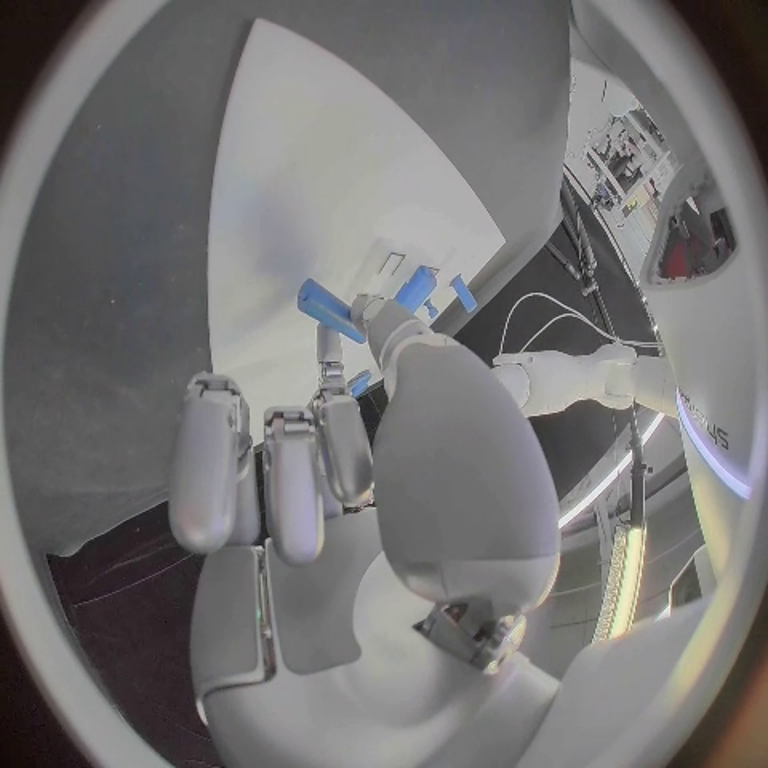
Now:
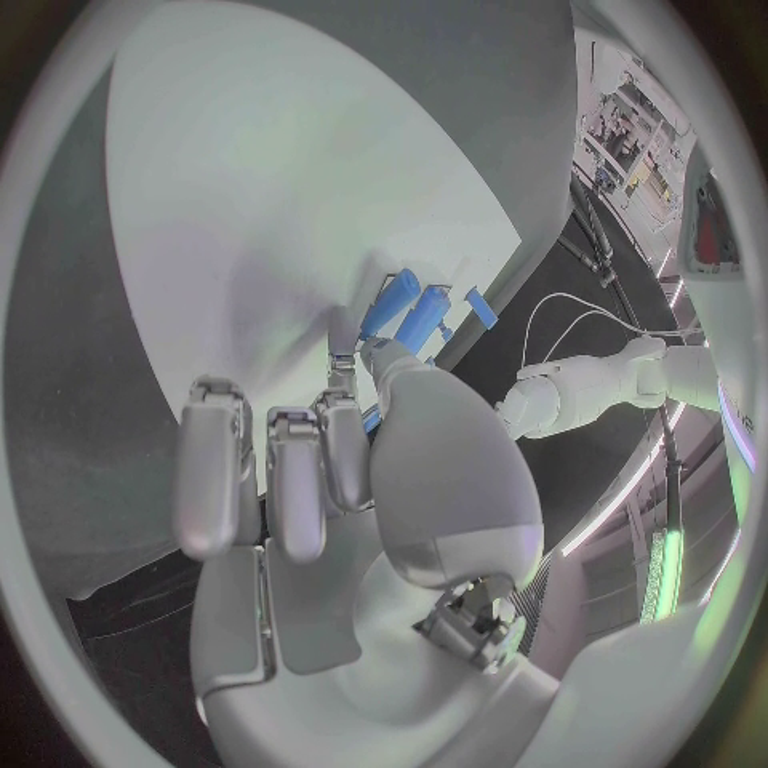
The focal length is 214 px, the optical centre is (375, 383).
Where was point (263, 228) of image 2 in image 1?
[313, 206]
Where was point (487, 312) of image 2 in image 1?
[470, 300]
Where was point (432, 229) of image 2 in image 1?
[427, 224]
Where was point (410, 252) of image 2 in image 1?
[408, 238]
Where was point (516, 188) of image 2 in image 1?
[501, 197]
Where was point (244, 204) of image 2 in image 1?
[305, 187]
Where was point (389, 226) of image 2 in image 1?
[396, 218]
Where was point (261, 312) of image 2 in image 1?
[297, 267]
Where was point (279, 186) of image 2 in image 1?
[329, 180]
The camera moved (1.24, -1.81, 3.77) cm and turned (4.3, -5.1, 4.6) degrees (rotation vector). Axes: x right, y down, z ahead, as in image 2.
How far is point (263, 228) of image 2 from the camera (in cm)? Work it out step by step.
Match in image 1: (313, 206)
Lens distortion: too large to triangulate
Depth ≈ 6.4 cm
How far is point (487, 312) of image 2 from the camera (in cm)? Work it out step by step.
Match in image 1: (470, 300)
Lens distortion: too large to triangulate
Depth ≈ 22.3 cm
